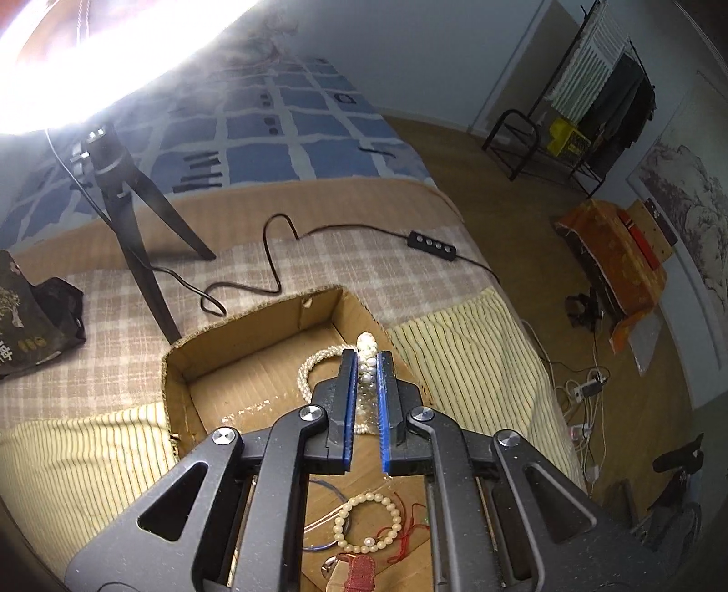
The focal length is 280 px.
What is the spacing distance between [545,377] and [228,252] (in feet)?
1.414

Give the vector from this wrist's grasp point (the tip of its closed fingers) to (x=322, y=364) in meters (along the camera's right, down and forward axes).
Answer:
(-0.038, 0.035, 0.118)

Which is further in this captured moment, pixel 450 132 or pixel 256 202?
pixel 450 132

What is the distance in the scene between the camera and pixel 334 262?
32.2 centimetres

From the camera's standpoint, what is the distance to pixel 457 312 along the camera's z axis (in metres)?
0.325

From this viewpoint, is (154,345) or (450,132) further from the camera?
(450,132)

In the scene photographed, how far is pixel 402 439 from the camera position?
6.9 cm

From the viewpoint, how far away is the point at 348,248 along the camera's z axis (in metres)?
0.340

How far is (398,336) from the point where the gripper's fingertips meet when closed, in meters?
0.165

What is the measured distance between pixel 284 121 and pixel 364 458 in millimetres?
624

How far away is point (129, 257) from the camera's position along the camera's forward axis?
0.159 metres

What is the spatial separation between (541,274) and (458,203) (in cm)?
47.6

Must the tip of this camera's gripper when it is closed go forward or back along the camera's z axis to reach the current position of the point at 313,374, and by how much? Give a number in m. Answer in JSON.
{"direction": "forward", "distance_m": 0.110}

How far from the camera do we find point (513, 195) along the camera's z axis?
1.355 m

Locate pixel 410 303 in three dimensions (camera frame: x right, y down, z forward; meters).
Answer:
(0.052, 0.018, 0.322)

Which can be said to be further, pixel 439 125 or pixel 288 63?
pixel 439 125

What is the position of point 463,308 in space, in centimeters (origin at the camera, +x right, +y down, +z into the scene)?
(12.2, 2.5, 33.2)

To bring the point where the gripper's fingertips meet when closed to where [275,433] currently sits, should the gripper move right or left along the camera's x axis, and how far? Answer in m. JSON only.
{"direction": "left", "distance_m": 0.024}

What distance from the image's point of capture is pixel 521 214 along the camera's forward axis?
49.96 inches

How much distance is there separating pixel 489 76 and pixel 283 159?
5.730 ft

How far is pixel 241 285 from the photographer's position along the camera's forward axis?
275mm

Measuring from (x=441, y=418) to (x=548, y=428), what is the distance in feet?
1.091

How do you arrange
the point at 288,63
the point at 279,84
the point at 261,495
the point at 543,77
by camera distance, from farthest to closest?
the point at 543,77
the point at 288,63
the point at 279,84
the point at 261,495

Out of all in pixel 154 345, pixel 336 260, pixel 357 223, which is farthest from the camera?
pixel 357 223

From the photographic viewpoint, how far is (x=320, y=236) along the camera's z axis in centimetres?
33.8

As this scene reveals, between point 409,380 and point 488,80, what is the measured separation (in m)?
1.991

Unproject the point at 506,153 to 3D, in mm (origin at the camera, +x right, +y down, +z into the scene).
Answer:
(1038, -982, 1700)
